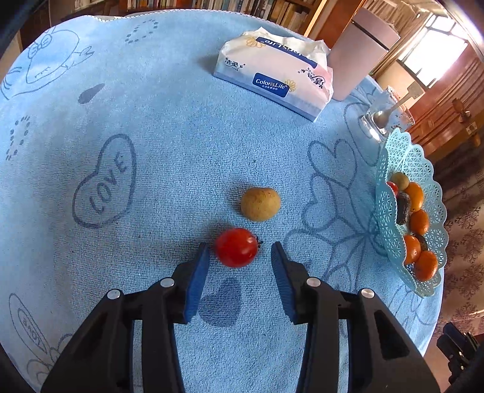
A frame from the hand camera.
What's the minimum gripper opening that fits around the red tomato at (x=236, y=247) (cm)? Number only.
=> 2.6
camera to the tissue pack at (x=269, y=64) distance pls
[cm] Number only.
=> 14.7
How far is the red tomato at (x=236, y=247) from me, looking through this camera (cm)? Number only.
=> 11.1
